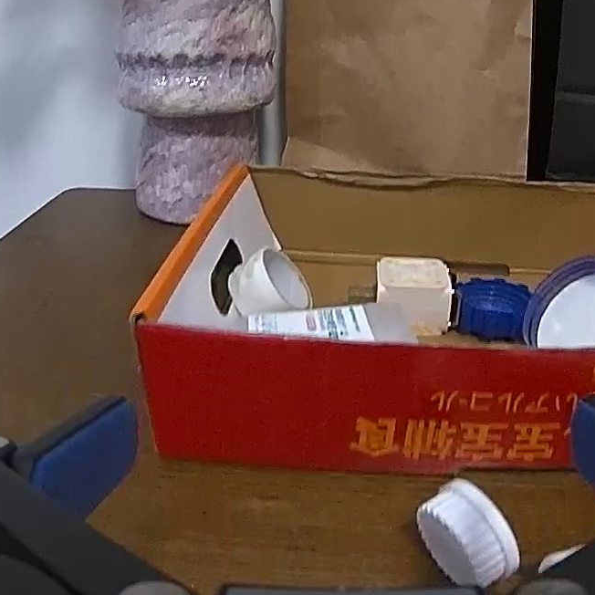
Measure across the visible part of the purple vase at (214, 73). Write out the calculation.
Physical size ≈ 12.4 cm
Endpoints: (120, 74), (276, 73)
Size in pixels = √((276 − 120)² + (74 − 73)²) = 156 px
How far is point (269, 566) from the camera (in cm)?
22.8
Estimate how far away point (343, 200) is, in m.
0.47
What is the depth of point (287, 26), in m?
0.56
